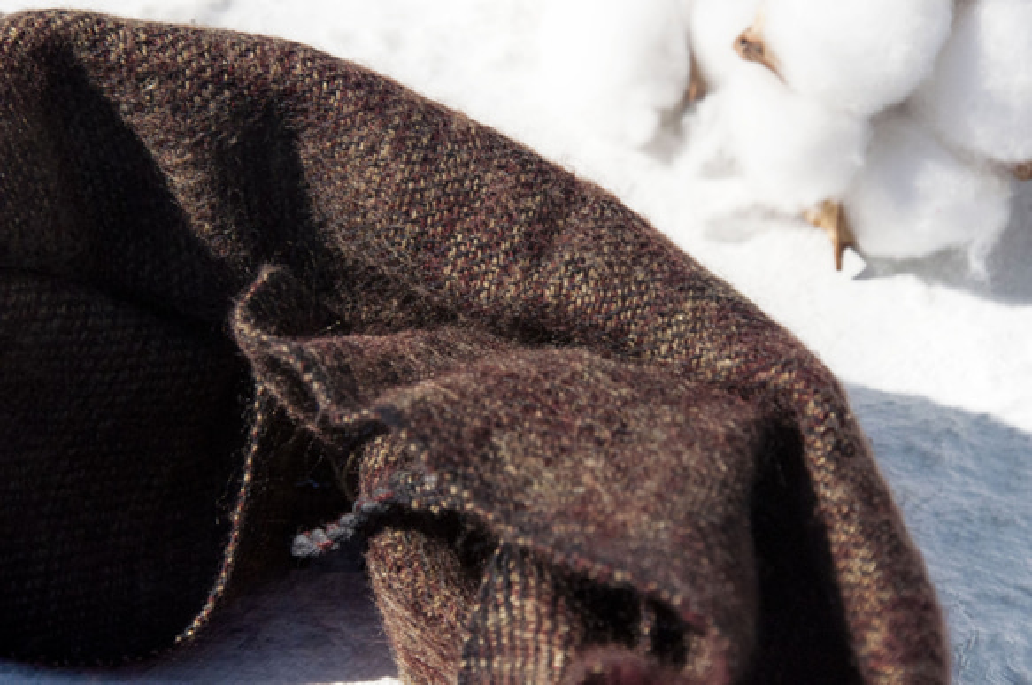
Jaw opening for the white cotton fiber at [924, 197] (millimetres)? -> 35 mm.
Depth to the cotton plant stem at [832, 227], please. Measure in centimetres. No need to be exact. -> 37 cm.
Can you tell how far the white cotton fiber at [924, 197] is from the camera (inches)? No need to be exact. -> 14 in.
